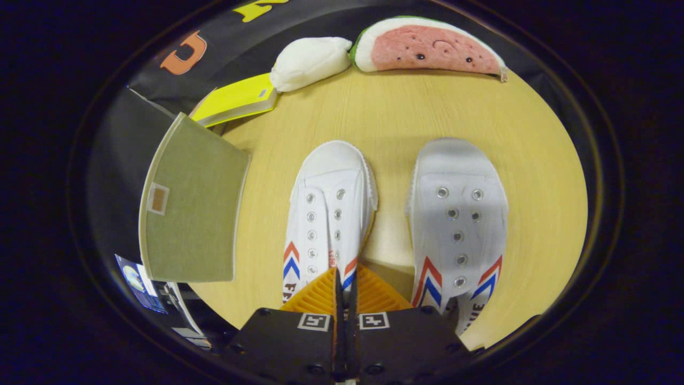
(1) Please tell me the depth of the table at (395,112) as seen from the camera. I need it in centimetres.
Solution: Roughly 20.4 centimetres from the viewpoint.
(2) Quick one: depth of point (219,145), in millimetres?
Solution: I'd estimate 208 millimetres.
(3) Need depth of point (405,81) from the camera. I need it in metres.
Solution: Somewhere near 0.218 metres.
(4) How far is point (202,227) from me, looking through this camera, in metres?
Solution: 0.181 metres from the camera.
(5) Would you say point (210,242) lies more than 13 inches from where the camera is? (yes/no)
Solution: no
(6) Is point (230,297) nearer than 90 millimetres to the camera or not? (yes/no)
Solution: no
